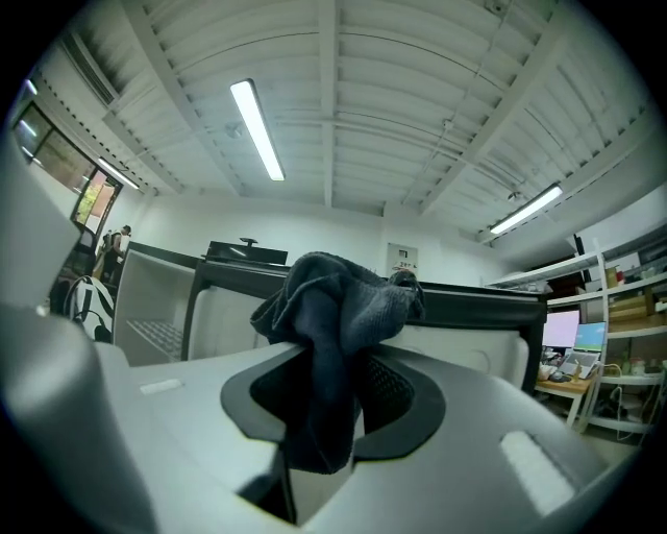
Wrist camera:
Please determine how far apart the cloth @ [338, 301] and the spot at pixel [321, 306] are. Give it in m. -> ~0.010 metres.
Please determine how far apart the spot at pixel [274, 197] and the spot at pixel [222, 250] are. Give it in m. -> ~1.354 metres.
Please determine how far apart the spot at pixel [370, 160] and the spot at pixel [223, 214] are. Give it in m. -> ~2.685 metres.
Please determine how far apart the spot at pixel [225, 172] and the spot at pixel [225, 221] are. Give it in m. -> ~0.864 metres.
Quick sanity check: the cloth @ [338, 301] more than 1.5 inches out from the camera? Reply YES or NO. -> YES.
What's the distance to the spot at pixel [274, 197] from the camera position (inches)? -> ~105.2 inches.
